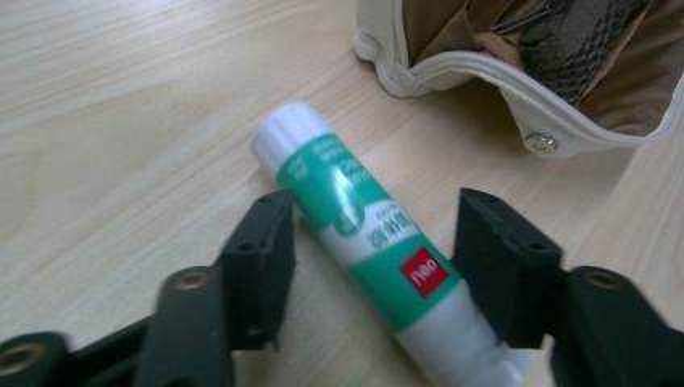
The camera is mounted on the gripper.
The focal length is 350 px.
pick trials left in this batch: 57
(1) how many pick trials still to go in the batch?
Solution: There are 57 pick trials left in this batch.
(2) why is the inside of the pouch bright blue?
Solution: it's brown, not blue
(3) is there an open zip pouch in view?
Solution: Yes, there's an open pouch at the top right.
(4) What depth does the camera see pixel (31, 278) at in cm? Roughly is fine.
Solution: 10 cm.
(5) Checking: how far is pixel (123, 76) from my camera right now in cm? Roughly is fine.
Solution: 13 cm.
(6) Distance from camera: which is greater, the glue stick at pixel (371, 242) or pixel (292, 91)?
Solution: Pixel (292, 91).
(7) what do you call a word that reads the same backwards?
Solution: a palindrome
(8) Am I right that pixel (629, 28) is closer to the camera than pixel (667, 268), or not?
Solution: No.
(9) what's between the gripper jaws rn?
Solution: a green and white glue stick
